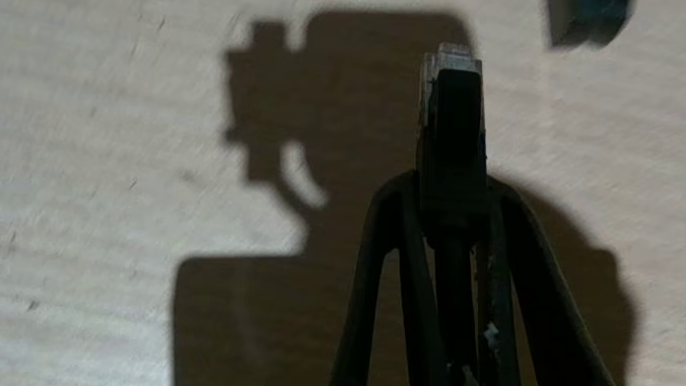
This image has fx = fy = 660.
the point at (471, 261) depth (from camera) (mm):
105
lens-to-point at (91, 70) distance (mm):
203
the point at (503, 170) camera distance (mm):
202
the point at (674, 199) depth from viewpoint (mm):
198
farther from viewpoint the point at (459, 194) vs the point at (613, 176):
point at (613, 176)
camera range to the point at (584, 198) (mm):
196
